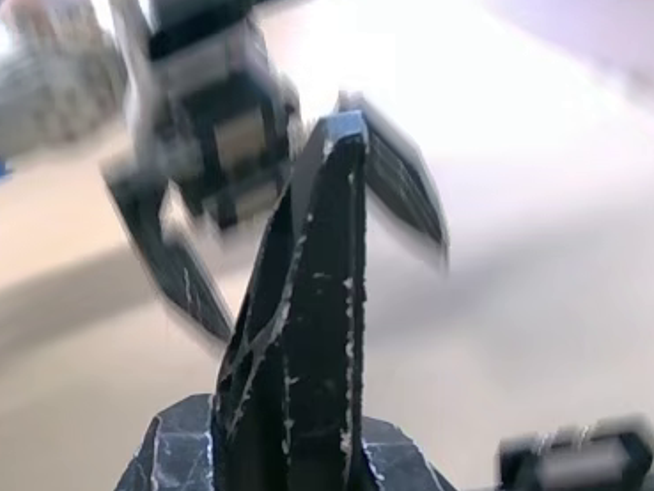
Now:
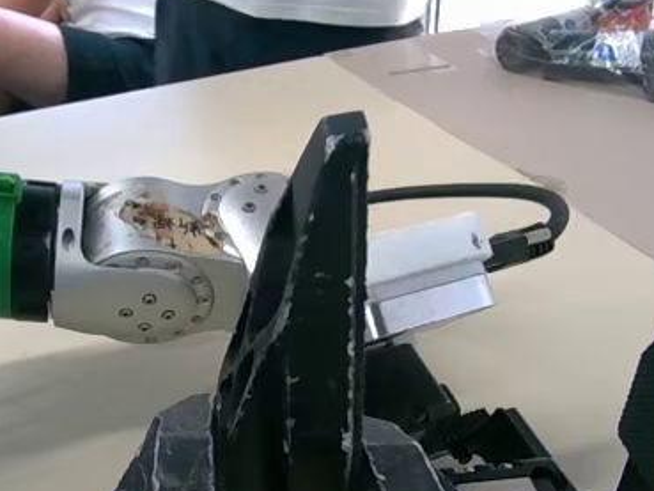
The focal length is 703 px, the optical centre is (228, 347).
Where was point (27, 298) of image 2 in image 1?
moved
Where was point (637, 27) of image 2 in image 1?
out of view
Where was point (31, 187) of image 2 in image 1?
moved
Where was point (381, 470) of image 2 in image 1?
on the gripper
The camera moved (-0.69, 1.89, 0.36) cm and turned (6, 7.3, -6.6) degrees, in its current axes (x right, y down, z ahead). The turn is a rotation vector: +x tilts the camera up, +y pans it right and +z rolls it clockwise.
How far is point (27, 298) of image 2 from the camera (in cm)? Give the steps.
Same point in image 1: it moved, so can't triangulate
Depth by eye ≈ 26.1 cm
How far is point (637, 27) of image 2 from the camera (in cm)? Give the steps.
Same point in image 1: out of view, so can't triangulate
Depth by eye ≈ 55.0 cm
